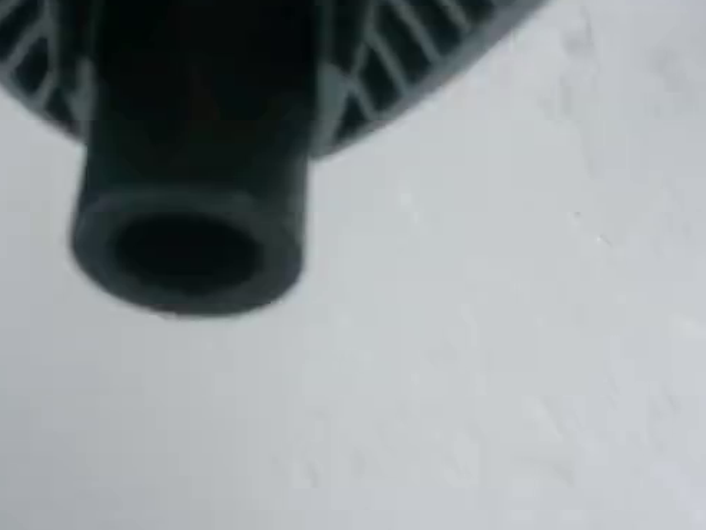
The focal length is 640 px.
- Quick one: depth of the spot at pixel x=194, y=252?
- I'd estimate 0.066 m.
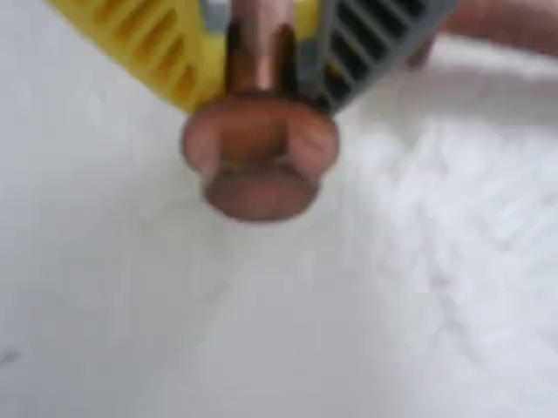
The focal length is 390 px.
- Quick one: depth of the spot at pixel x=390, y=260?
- I'd estimate 0.158 m.
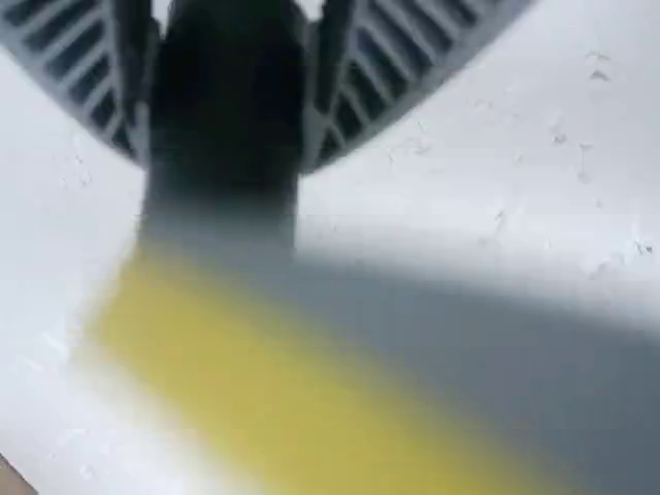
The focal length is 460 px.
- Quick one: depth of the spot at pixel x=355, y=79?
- I'd estimate 0.100 m.
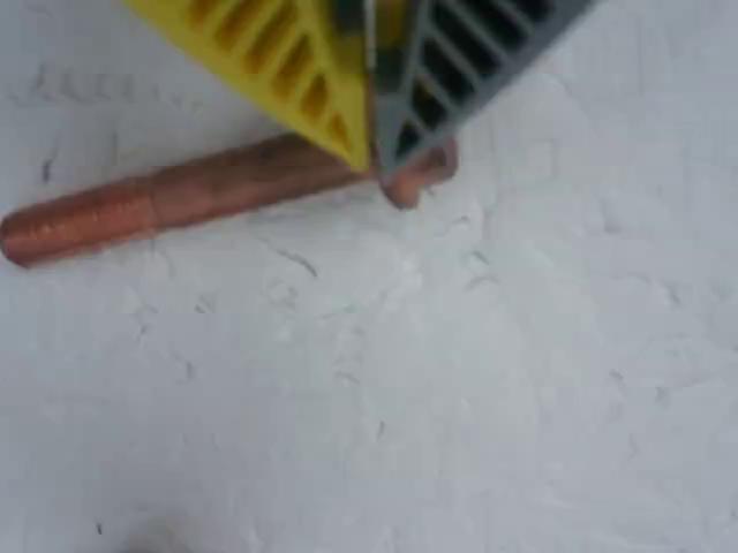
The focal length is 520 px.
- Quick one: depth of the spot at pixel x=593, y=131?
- I'd estimate 0.121 m.
